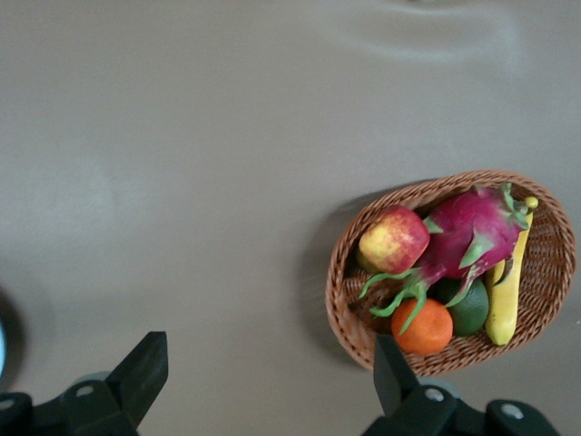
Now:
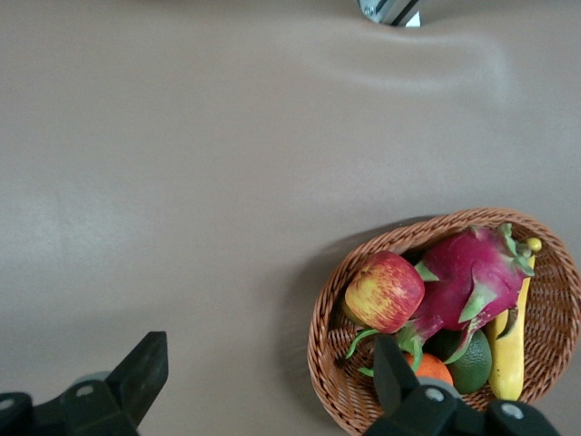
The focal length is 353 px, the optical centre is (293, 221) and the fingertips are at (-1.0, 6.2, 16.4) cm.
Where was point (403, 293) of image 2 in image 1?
[410, 239]
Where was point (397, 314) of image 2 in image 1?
[404, 257]
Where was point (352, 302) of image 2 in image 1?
[366, 247]
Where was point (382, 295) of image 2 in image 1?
[391, 240]
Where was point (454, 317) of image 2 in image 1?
[455, 264]
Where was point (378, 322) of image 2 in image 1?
[387, 265]
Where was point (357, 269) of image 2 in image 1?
[370, 222]
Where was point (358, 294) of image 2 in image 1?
[370, 240]
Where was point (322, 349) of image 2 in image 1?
[338, 290]
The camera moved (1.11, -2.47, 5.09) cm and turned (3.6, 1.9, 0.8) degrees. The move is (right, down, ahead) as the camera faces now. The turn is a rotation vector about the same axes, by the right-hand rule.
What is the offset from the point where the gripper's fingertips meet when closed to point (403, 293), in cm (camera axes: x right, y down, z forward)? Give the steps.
In image 1: (410, 239)
Lens distortion: small
With the camera's turn undone = (410, 239) rotated by (-3.6, -1.9, -0.8) degrees = (398, 259)
Shift in y = 259 - 293 = -34 px
Pixels from centre = 259 - 221 = 38 px
Depth = (focal length * move down - pixels from centre * move ahead) / shift = (353 * (-2.47) - 38 * 5.09) / (-34) = (-871.91 - 193.42) / (-34) = -1065.33 / (-34) = 31.3 cm
Right of the camera = (x - centre x) * depth / focal length = (403 - 293) * 31.3 / 353 = 9.8 cm
Down from the camera = (y - centre y) * depth / focal length = (293 - 221) * 31.3 / 353 = 6.4 cm
From the fingertips = (right, down, depth) - fingertips = (9.8, 6.4, 31.3) - (-1.0, 6.2, 16.4) = (10.8, 0.2, 14.9) cm
Between the fingers? no
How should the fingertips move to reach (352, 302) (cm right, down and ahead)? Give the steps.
In image 1: (366, 247)
Lens distortion: small
With the camera's turn undone = (366, 247) rotated by (-3.6, -1.9, -0.8) degrees = (355, 268)
Shift in y = 268 - 302 = -34 px
Pixels from centre = 268 - 221 = 47 px
Depth = (focal length * move down - pixels from centre * move ahead) / shift = (353 * (-2.47) - 47 * 5.09) / (-34) = (-871.91 - 239.23) / (-34) = -1111.14 / (-34) = 32.7 cm
Right of the camera = (x - centre x) * depth / focal length = (352 - 293) * 32.7 / 353 = 5.5 cm
Down from the camera = (y - centre y) * depth / focal length = (302 - 221) * 32.7 / 353 = 7.5 cm
From the fingertips = (right, down, depth) - fingertips = (5.5, 7.5, 32.7) - (-1.0, 6.2, 16.4) = (6.5, 1.3, 16.3) cm
Between the fingers? no
